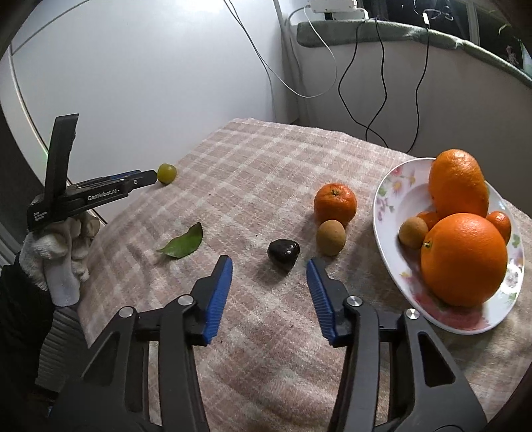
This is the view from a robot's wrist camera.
### To touch the green round fruit at pixel x=167, y=173, would the camera have to travel farther than the dark fruit at pixel x=283, y=251 is from it?
a: yes
b: no
a: yes

### Sliding the green round fruit at pixel x=167, y=173 toward the dark fruit at pixel x=283, y=251? Push it left or right, as the camera sees it?
a: left
b: right
b: right

### If the camera were centred on the dark fruit at pixel x=283, y=251 and should pan to centre the green round fruit at pixel x=167, y=173, which pan direction would be an error, left or right?
a: right
b: left
a: right

### Using a heat-style depth colormap where near is light and far is dark, would the green round fruit at pixel x=167, y=173 or the dark fruit at pixel x=283, y=251 be the darker patch? Pick the dark fruit at pixel x=283, y=251 or the green round fruit at pixel x=167, y=173.
a: the green round fruit
b: the dark fruit
a: the green round fruit

### Is it true that the part of the floral plate at pixel x=401, y=195 is anywhere but the right half of the image?
a: yes
b: no
b: no

